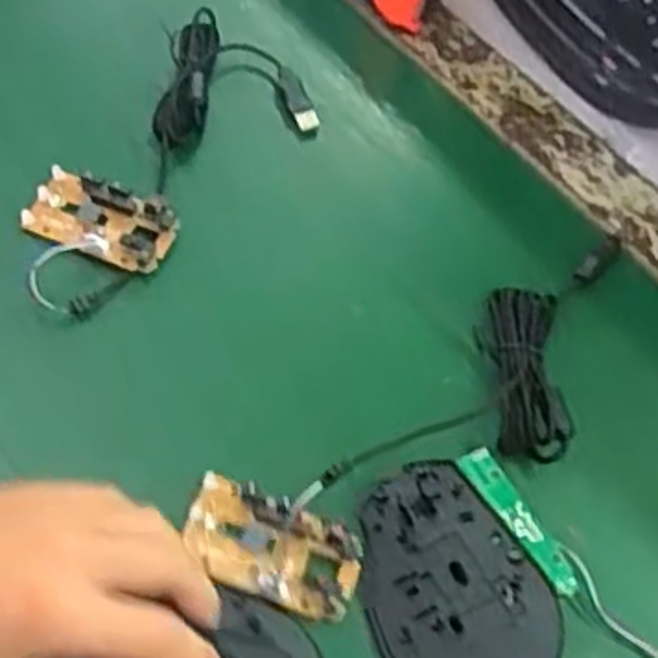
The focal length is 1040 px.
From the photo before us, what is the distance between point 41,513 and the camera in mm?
411

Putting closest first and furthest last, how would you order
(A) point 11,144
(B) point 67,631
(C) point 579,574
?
(B) point 67,631
(C) point 579,574
(A) point 11,144

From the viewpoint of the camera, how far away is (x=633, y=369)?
0.575m

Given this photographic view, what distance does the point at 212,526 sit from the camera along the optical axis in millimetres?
477

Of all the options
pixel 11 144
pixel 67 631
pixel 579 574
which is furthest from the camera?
pixel 11 144

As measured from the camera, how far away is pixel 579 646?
1.564 feet

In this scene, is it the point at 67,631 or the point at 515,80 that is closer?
the point at 67,631

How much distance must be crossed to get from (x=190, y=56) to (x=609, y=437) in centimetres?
32.5

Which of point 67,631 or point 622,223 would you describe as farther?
point 622,223

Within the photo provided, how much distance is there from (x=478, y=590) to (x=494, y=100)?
0.329 m

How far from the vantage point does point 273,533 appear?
18.93 inches

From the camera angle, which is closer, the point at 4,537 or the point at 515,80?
the point at 4,537

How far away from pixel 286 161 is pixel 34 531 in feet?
0.998

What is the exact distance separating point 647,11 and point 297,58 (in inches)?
8.72

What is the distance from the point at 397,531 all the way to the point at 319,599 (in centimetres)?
4.8

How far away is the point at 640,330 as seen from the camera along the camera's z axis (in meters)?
0.583

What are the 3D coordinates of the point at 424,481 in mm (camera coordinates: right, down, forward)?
(43, 71, 494)

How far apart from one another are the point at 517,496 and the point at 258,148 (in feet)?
0.849

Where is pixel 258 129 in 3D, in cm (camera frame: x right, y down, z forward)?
(-4.4, -12.2, 63.1)

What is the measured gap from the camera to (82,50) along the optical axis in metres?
0.664

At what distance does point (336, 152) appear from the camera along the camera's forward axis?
0.638 metres

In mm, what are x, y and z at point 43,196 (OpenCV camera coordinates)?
(-160, -74, 565)

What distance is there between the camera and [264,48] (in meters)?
0.666
